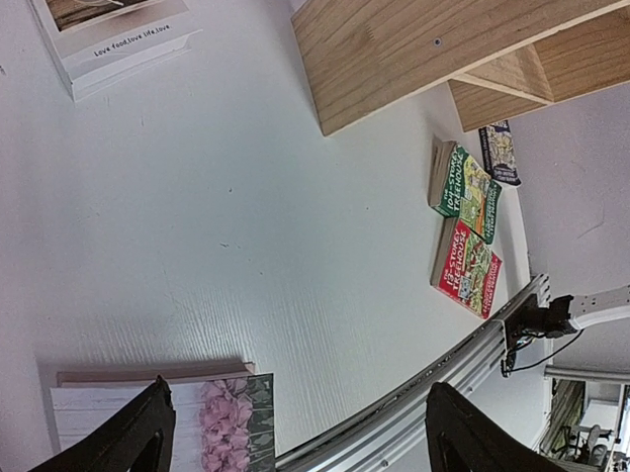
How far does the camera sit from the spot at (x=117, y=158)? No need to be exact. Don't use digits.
thirty-one centimetres
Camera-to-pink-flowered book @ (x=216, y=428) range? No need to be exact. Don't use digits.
twenty-nine centimetres
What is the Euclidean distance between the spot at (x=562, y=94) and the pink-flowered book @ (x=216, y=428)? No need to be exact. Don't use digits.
seventy-three centimetres
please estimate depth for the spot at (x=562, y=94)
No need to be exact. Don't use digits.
forty-eight centimetres
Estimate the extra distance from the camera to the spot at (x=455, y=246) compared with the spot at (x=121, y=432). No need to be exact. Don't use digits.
fifty-one centimetres
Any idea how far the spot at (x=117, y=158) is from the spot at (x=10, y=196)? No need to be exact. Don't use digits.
twelve centimetres
